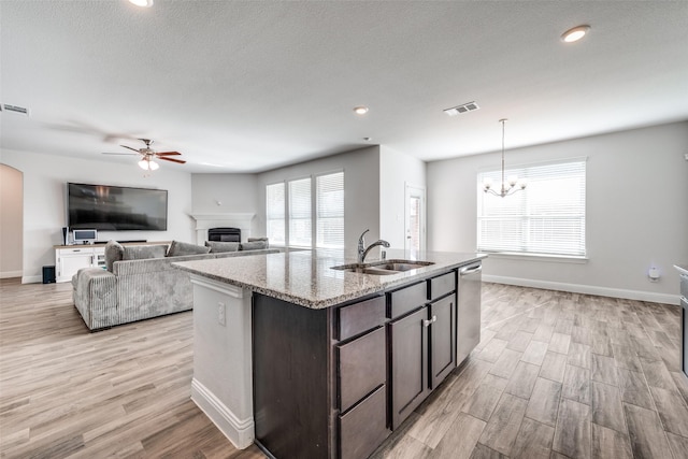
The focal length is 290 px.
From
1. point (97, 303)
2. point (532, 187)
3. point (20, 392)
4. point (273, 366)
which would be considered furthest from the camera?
point (532, 187)

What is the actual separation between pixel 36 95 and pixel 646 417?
6.09m

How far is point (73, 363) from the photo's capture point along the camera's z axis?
253cm

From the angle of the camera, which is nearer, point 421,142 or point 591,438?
point 591,438

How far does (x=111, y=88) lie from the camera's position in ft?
9.98

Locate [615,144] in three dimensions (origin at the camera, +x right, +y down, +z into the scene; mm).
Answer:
(4376, -1369, 4656)

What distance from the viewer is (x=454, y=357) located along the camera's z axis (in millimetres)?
2281

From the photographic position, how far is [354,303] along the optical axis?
1.31 meters

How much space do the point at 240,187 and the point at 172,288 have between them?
509 cm

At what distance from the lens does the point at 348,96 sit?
3.27 metres

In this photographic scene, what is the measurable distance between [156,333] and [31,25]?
9.42 feet

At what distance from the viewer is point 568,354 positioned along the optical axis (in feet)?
8.91

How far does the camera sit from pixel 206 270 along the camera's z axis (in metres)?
1.77

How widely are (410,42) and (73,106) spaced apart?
4018 mm

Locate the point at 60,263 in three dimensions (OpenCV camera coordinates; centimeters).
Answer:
(-582, 71, 593)

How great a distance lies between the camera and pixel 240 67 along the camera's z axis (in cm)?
266

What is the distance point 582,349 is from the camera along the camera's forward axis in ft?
9.18

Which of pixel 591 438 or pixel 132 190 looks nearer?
pixel 591 438

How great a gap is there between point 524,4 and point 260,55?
1.99m

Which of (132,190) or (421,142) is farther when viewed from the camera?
(132,190)

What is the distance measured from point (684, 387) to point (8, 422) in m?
4.62

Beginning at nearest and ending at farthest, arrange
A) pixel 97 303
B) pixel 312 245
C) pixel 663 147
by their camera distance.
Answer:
pixel 97 303 < pixel 663 147 < pixel 312 245

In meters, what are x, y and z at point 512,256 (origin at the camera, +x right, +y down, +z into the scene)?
(3.30, 0.53, 5.66)
